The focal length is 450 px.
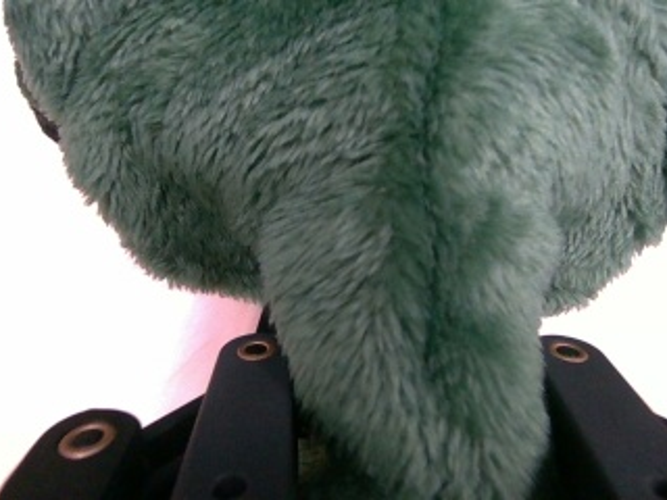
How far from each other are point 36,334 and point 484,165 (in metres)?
0.212

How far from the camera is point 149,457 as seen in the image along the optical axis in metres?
0.069

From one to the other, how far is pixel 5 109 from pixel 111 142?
19.9cm

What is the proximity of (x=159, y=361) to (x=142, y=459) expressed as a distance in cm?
14.5

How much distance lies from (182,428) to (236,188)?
40 mm

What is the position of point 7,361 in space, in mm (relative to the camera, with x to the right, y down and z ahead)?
(-142, 49, 199)

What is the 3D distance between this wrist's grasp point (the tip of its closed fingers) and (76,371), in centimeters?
15.8

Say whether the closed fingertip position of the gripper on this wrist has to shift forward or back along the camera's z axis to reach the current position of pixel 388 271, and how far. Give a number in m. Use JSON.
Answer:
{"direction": "back", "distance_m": 0.049}

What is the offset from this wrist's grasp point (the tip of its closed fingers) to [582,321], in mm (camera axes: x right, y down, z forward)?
(108, 27, 102)

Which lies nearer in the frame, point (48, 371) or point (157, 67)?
point (157, 67)

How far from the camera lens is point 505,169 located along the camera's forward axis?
6.4cm

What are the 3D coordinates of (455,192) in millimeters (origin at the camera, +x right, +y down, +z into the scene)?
(17, -8, 63)

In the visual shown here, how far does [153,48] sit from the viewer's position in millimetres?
70

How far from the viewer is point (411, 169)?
0.064 meters

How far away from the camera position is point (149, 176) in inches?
2.97

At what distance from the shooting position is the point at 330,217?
0.221ft

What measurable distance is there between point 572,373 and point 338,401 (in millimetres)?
37

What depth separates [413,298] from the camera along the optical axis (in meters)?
0.064

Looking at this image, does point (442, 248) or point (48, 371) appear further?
point (48, 371)

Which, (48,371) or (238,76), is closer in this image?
(238,76)

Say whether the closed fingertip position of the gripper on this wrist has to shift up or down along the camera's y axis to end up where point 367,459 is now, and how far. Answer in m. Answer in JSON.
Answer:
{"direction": "down", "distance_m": 0.023}

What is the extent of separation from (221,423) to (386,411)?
0.023 m

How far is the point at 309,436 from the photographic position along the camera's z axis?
2.77 inches

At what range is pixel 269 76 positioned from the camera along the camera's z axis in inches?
2.67

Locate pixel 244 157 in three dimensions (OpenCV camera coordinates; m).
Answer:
(-0.014, -0.014, 0.070)
